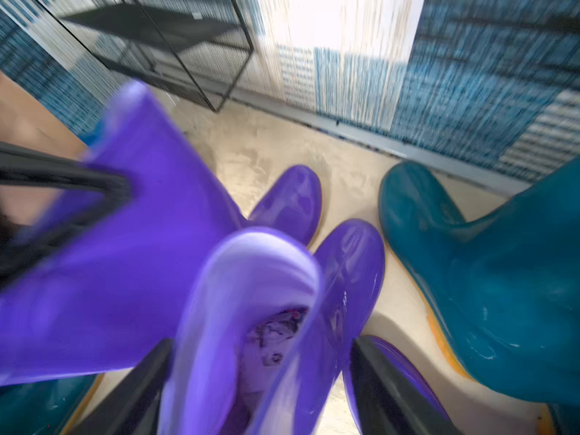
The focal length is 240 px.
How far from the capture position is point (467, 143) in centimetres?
36.5

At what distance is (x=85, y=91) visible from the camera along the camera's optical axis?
542 millimetres

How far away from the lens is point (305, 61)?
15.08 inches

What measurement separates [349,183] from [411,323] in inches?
7.53

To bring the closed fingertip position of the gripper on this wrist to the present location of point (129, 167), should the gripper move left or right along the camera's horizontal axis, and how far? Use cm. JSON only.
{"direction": "left", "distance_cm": 8.8}

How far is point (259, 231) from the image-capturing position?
0.10 metres

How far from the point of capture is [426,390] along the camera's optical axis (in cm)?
26.3

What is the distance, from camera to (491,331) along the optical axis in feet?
0.75

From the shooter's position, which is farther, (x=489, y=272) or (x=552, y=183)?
(x=489, y=272)

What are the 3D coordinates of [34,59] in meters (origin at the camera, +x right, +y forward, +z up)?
(-0.530, 0.448, 0.306)

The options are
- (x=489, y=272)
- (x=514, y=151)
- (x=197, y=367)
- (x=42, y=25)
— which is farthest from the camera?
(x=42, y=25)

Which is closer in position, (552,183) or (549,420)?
(552,183)

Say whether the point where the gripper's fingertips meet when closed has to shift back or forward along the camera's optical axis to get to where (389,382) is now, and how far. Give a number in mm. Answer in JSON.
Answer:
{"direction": "back", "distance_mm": 20}

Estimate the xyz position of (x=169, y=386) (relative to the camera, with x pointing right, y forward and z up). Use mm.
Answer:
(-42, 81, -55)

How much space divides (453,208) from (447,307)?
0.11 metres

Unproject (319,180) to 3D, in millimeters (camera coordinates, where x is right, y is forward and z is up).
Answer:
(41, 373, 52)

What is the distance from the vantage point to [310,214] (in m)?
0.35

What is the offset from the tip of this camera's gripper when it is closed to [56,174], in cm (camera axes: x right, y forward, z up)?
(-10.9, 1.7, 7.0)

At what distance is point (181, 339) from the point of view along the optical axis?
8.5cm

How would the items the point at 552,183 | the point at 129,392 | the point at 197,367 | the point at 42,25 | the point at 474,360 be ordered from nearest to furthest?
the point at 129,392, the point at 197,367, the point at 552,183, the point at 474,360, the point at 42,25

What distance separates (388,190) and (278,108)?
26.5 cm

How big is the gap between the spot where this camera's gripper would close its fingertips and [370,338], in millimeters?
235

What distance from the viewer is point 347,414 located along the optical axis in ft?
0.95

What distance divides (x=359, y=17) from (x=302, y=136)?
0.17 metres

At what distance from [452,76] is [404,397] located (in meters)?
0.34

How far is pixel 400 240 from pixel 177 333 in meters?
0.28
